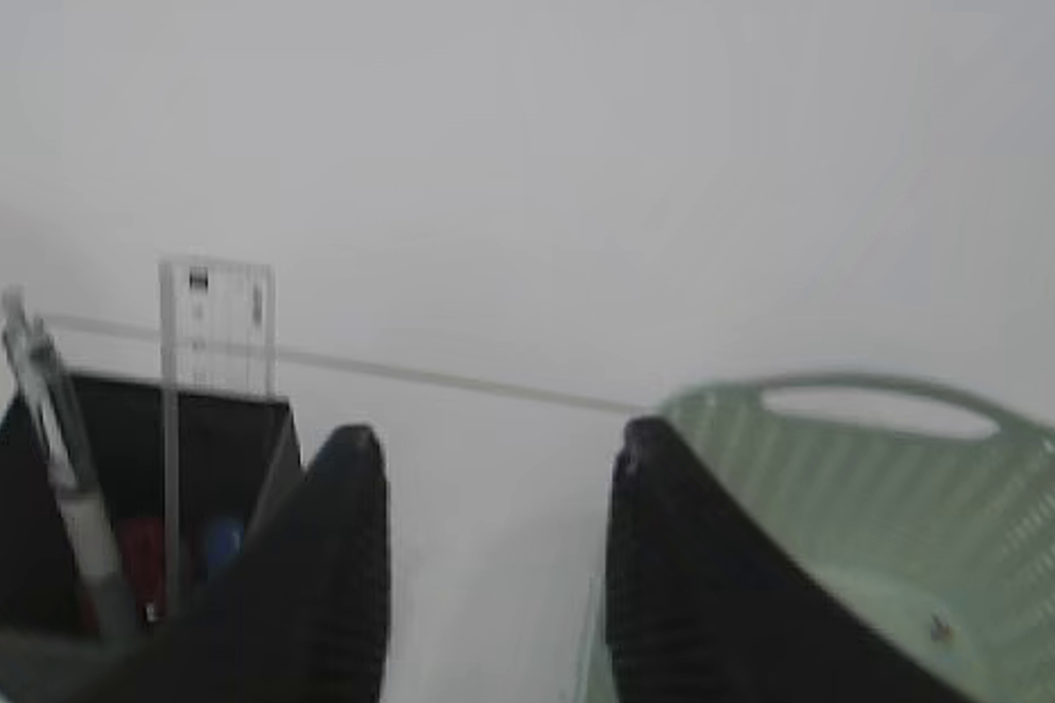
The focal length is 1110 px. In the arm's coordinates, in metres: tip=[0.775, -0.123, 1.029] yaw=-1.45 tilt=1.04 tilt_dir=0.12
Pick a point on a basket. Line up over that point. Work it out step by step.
Basket: pixel (1006, 557)
Spot straight below the gripper: below the picture
Offset right in the picture ≈ 0.166 m
Offset up in the picture ≈ 0.062 m
Picture right, in the arm's axes = (cos(yaw), sin(yaw)) = (cos(-1.45), sin(-1.45)) = (0.121, -0.993)
Picture up, in the arm's axes = (-sin(yaw), cos(yaw)) = (0.993, 0.121)
Move = offset right × picture right + offset up × picture up = 0.166 × (0.121, -0.993) + 0.062 × (0.993, 0.121) = (0.082, -0.157) m
Goal = tip + move = (0.775, -0.123) + (0.082, -0.157) = (0.857, -0.280) m
Length of the move = √(0.082² + (-0.157)²) = 0.177 m
Lined up before the move (within 0.02 m)? 0.177 ≥ 0.02, so no
